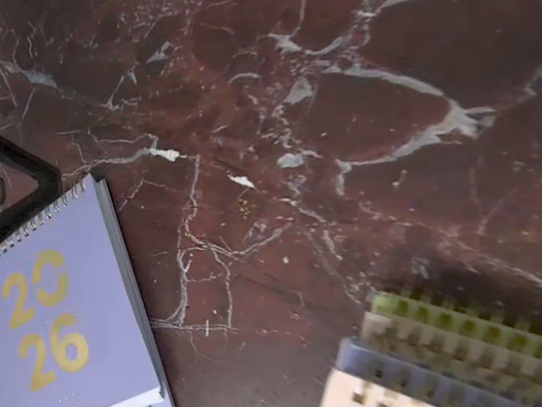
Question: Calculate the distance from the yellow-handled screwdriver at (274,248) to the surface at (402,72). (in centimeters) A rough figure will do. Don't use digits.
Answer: Yellow-handled screwdriver not visible

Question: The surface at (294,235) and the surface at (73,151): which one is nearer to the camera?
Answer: The surface at (294,235)

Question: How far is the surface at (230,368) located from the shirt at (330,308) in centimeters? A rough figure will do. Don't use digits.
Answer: Not in view

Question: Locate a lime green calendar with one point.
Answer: No lime green calendar in this image

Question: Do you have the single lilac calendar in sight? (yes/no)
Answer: Yes

